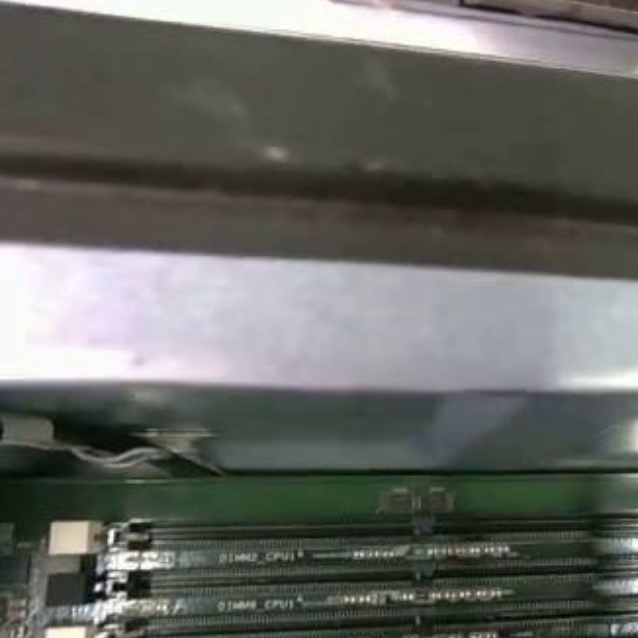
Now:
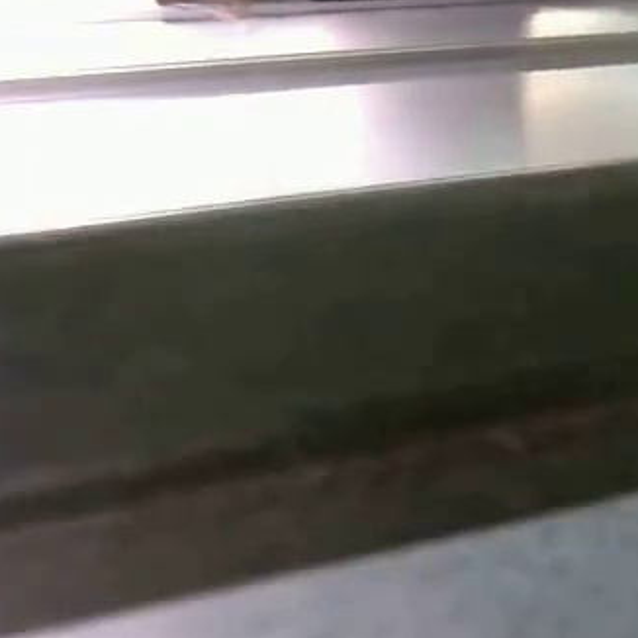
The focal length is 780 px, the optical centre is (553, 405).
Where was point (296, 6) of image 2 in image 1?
[444, 8]
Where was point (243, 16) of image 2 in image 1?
[396, 7]
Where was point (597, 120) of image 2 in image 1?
out of view
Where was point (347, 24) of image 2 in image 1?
[485, 32]
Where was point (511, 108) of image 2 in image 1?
hidden
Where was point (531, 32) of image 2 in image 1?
out of view
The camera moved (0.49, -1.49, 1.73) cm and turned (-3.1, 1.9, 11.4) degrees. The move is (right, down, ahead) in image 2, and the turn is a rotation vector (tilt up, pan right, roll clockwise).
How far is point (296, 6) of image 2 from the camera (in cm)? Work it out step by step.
Same point in image 1: (444, 8)
Lens distortion: small
With the camera's turn undone = (444, 8) rotated by (3.1, -1.9, -11.4) degrees = (331, -16)
Disparity in x = 331 − 296 = 35 px
Pixels from centre = 331 − 553 = -222 px
Depth = (focal length × move right − pixels from centre × move ahead) ÷ disparity = (780 × 0.49 − (-222) × 1.73) ÷ 35 = (382.2 − (-384.06)) ÷ 35 = 766.26 ÷ 35 = 21.9 cm
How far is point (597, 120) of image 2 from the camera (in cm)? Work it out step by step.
Same point in image 1: out of view, so can't triangulate
Estimated depth ≈ 22.1 cm
